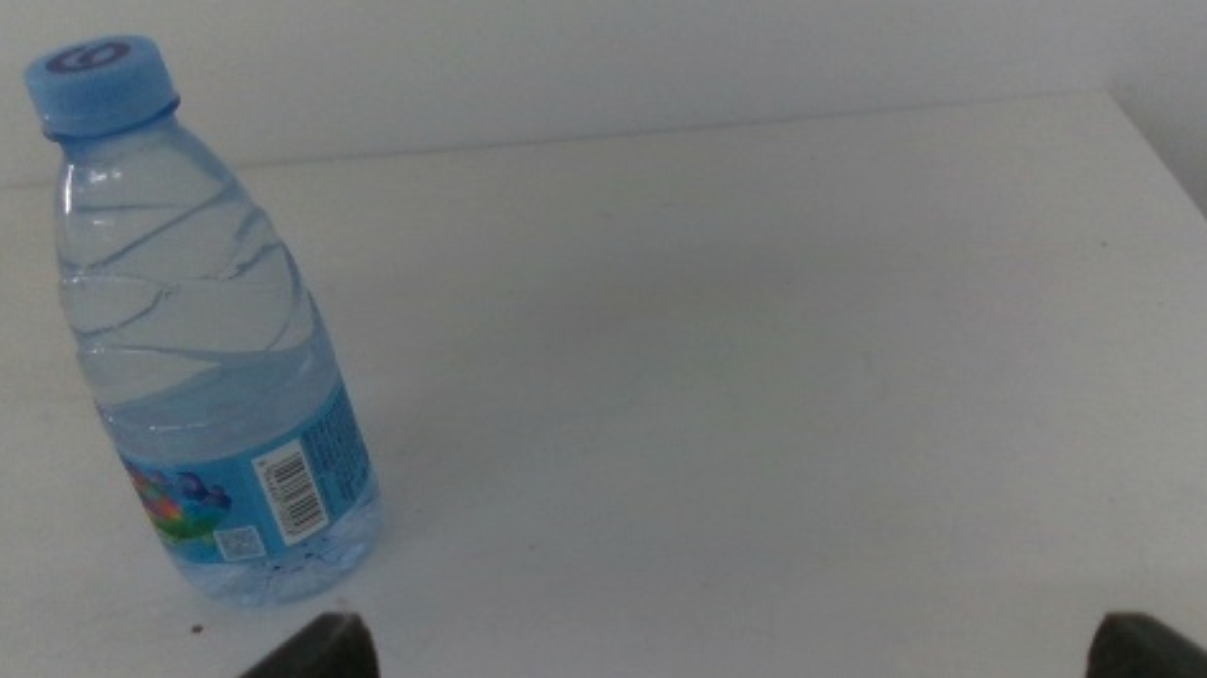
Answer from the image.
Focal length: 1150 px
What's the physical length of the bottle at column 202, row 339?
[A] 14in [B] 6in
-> [B] 6in
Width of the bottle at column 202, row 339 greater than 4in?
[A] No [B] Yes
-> [A] No
